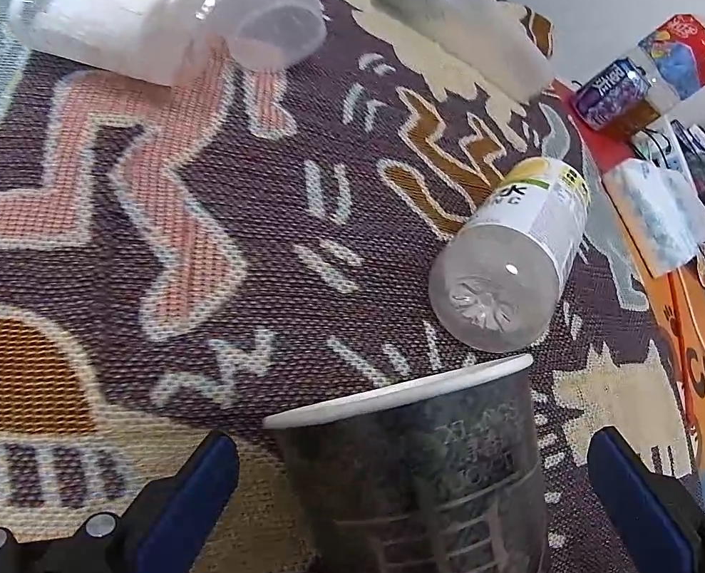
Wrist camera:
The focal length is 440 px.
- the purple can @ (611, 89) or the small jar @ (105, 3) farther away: the purple can
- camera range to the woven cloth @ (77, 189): 16 cm
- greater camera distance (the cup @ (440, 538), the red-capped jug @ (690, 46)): the red-capped jug
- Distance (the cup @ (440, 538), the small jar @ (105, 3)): 23 cm
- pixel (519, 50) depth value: 37 cm
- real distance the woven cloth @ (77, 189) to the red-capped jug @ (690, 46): 70 cm
